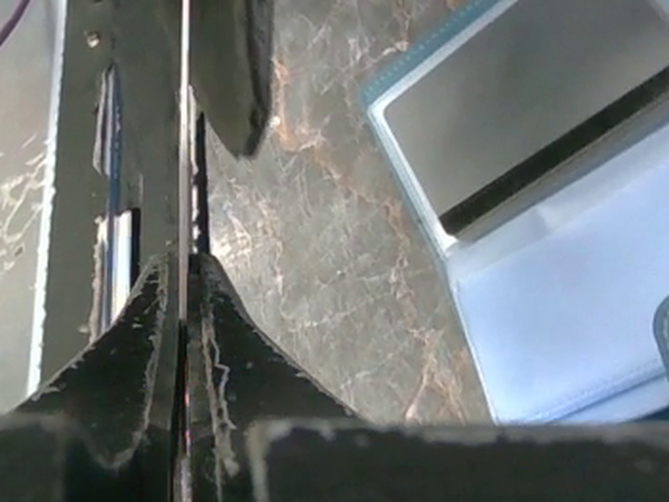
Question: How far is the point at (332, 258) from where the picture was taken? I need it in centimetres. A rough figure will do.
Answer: 31 cm

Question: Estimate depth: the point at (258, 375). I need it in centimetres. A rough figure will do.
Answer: 9 cm

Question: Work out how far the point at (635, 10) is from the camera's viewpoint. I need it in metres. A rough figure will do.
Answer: 0.25 m

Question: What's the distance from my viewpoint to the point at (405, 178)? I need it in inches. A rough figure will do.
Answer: 11 in

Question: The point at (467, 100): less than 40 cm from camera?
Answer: yes

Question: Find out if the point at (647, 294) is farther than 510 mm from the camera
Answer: no

